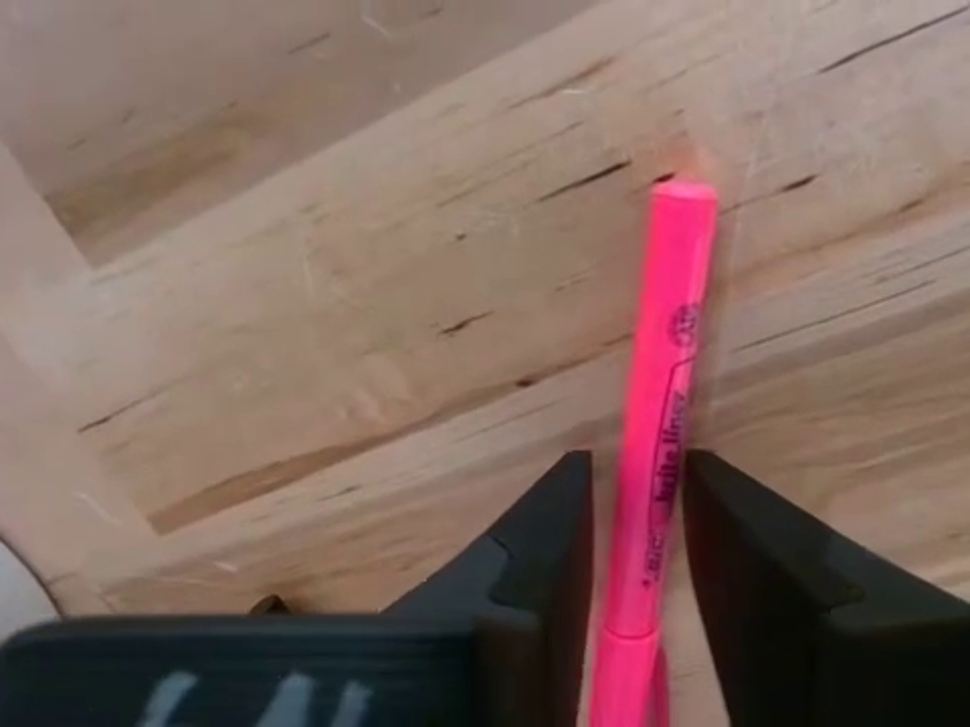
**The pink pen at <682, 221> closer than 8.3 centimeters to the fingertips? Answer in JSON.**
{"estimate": true}

